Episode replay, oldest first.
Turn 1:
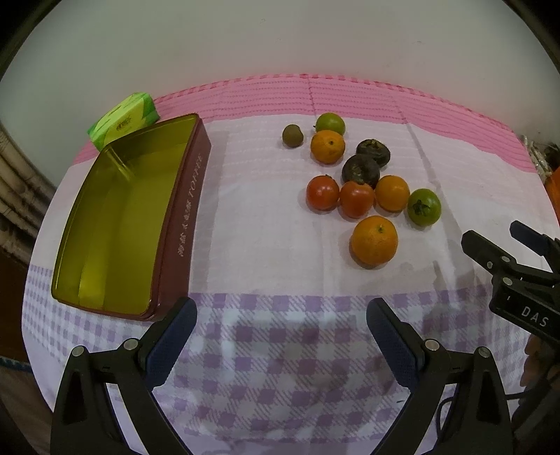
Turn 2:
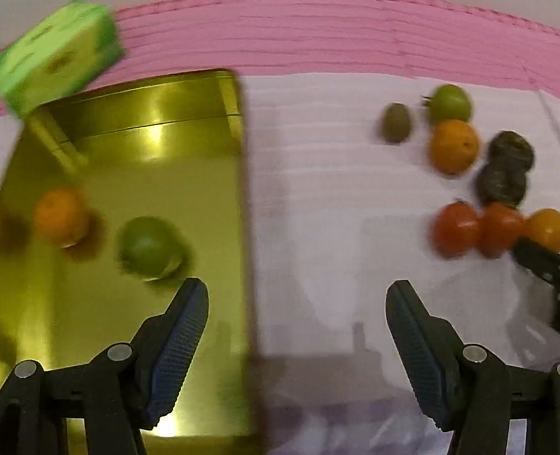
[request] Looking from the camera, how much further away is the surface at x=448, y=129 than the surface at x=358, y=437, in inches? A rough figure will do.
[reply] From the viewpoint, the surface at x=448, y=129 is farther than the surface at x=358, y=437 by approximately 2 inches.
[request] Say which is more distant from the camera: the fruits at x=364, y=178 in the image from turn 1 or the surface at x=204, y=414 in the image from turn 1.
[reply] Of the fruits at x=364, y=178 in the image from turn 1 and the surface at x=204, y=414 in the image from turn 1, the one with the larger depth is the fruits at x=364, y=178 in the image from turn 1.
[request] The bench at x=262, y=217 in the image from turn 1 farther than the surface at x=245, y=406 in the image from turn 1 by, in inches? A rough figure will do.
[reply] With the surface at x=245, y=406 in the image from turn 1 set to zero depth, the bench at x=262, y=217 in the image from turn 1 sits at 3 inches.
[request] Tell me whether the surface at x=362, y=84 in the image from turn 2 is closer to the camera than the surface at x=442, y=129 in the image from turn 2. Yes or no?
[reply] No.
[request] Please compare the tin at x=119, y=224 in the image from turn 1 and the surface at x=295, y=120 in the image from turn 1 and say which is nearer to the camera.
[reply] Measured from the camera, the closer of the tin at x=119, y=224 in the image from turn 1 and the surface at x=295, y=120 in the image from turn 1 is the tin at x=119, y=224 in the image from turn 1.
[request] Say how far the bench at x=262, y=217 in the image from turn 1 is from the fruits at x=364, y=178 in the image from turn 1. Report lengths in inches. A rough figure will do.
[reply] Going straight from the bench at x=262, y=217 in the image from turn 1 to the fruits at x=364, y=178 in the image from turn 1 covers 4 inches.
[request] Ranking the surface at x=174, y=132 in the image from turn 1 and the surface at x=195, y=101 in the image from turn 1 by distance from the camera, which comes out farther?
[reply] Between the surface at x=174, y=132 in the image from turn 1 and the surface at x=195, y=101 in the image from turn 1, the greater distance from the camera belongs to the surface at x=195, y=101 in the image from turn 1.
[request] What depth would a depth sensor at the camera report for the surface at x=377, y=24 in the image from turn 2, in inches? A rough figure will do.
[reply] The depth of the surface at x=377, y=24 in the image from turn 2 is 12 inches.
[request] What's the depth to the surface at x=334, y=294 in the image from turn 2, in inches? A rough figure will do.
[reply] Along the camera's viewing axis, the surface at x=334, y=294 in the image from turn 2 is 8 inches out.
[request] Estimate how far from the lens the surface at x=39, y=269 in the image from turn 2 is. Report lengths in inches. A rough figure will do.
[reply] The depth at the surface at x=39, y=269 in the image from turn 2 is 8 inches.
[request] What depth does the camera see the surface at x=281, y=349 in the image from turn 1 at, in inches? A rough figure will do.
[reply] The surface at x=281, y=349 in the image from turn 1 appears at a camera distance of 6 inches.
